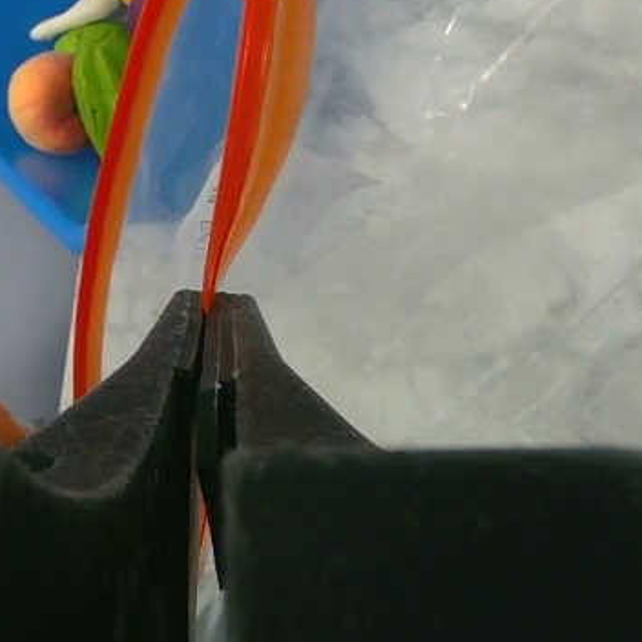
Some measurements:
1. Guess how far the peach located at (42, 110) is from the lens. Use centimeters. Roughly is fine.
Around 58 cm.
2. Guess how far the bag is from the lens. Use centimeters. Roughly is fine.
Around 34 cm.
3. real length of the peach located at (42, 110) in centimeters? Roughly is fine.
Around 7 cm.
4. Check whether the width of the peach located at (42, 110) is under 2 cm.
No.
